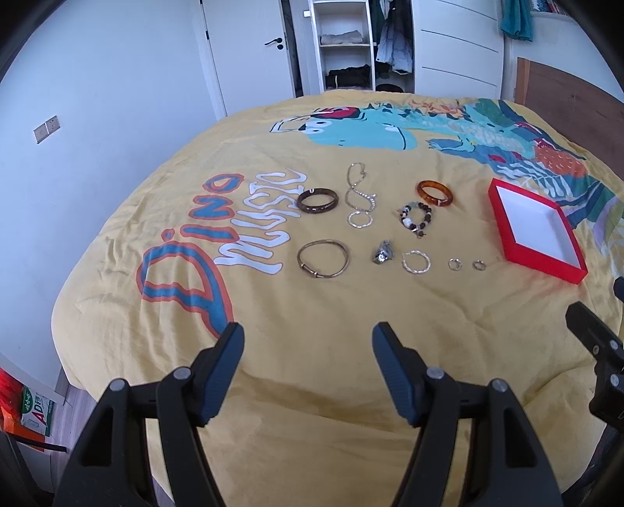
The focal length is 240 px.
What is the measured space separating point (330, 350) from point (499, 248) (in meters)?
0.324

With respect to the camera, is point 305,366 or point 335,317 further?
point 335,317

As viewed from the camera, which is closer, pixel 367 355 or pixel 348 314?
pixel 367 355

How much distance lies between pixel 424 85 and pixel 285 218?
1.634m

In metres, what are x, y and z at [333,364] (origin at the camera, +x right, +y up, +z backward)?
(0.025, -0.104, -0.227)

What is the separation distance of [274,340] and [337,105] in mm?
1030

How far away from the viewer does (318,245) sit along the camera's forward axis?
34.5 centimetres

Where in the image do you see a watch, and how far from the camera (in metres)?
(382, 252), 0.322 metres

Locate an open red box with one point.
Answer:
[534,228]

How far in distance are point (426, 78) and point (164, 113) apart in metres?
1.986

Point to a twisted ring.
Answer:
(416, 261)

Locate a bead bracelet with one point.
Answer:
[416, 218]

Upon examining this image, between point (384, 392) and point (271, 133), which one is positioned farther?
point (271, 133)

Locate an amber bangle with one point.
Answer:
(434, 192)

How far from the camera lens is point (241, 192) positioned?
1.543ft

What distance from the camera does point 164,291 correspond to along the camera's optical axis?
0.309 meters

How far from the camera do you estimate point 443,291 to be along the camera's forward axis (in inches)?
10.77

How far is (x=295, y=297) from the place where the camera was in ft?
0.937

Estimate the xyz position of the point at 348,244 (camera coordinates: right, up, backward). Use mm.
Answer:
(58, 27, -344)

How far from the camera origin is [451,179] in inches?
17.11

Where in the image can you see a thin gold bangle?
(322, 258)

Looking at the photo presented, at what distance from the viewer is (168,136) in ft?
4.900

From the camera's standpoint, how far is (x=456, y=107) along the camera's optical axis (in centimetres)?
85.6
